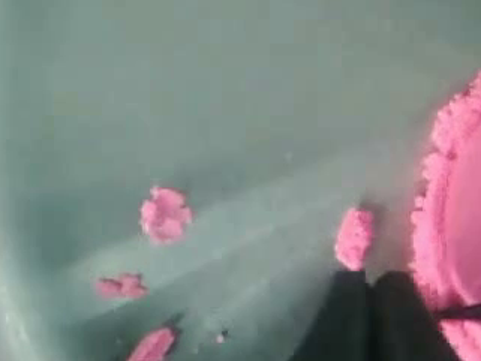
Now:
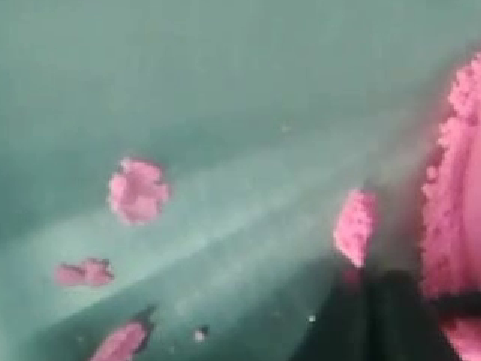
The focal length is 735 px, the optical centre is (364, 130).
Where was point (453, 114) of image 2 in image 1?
[435, 150]
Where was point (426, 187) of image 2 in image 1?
[414, 215]
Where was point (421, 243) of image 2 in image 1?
[412, 263]
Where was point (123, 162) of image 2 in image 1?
[152, 190]
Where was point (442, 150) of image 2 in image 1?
[427, 182]
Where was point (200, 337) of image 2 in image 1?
[220, 340]
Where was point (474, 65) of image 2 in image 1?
[452, 105]
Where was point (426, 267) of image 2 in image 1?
[415, 279]
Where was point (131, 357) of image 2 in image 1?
[162, 358]
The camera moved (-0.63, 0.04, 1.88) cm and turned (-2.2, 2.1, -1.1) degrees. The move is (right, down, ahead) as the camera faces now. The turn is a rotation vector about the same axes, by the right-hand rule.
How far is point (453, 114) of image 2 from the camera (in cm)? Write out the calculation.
In image 1: (435, 150)
Lens distortion: small
With the camera's turn undone = (435, 150) rotated by (2.2, -2.1, 1.1) degrees = (408, 123)
Parallax in x = 408 - 453 = -45 px
Pixels from centre = 408 - 364 = 44 px
Depth = (focal length * move right - pixels from centre * move ahead) / parallax = (735 * (-0.63) - 44 * 1.88) / (-45) = (-463.05 - 82.72) / (-45) = -545.77 / (-45) = 12.1 cm
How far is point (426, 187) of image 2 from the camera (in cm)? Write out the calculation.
In image 1: (414, 215)
Lens distortion: small
With the camera's turn undone = (414, 215) rotated by (2.2, -2.1, 1.1) degrees = (385, 187)
Parallax in x = 385 - 426 = -41 px
Pixels from centre = 385 - 364 = 21 px
Depth = (focal length * move right - pixels from centre * move ahead) / parallax = (735 * (-0.63) - 21 * 1.88) / (-41) = (-463.05 - 39.48) / (-41) = -502.53 / (-41) = 12.3 cm
